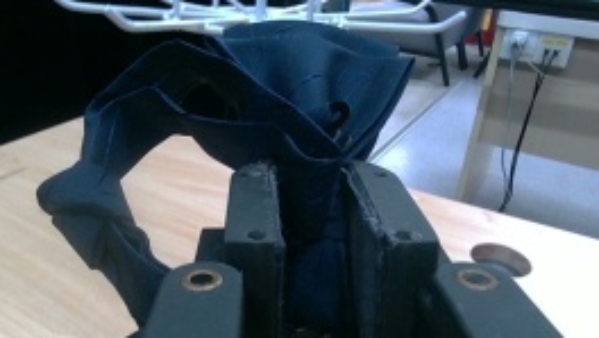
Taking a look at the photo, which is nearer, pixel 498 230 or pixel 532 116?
pixel 498 230

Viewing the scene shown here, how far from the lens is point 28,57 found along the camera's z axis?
4.096ft

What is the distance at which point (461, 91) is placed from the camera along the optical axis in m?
3.100

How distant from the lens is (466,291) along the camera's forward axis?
70 mm

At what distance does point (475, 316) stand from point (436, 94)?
3094 millimetres

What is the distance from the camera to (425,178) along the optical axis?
2.001m

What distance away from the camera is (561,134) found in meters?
1.408

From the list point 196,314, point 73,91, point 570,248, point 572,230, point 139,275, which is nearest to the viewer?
point 196,314

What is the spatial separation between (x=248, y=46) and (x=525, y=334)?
0.100 m

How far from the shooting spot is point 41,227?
0.424 metres

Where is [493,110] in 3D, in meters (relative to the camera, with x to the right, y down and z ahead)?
(0.561, -0.171, 1.468)

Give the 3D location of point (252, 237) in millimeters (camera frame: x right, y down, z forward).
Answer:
(-8, 11, 79)

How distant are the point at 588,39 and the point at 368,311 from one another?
1.450 meters

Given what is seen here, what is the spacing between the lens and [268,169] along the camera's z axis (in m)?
0.107

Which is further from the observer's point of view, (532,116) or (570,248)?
(532,116)

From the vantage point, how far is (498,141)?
149.3cm

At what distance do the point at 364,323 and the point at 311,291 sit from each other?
0.047 feet

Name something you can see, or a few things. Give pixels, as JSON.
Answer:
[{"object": "held tie", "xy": [280, 91]}]
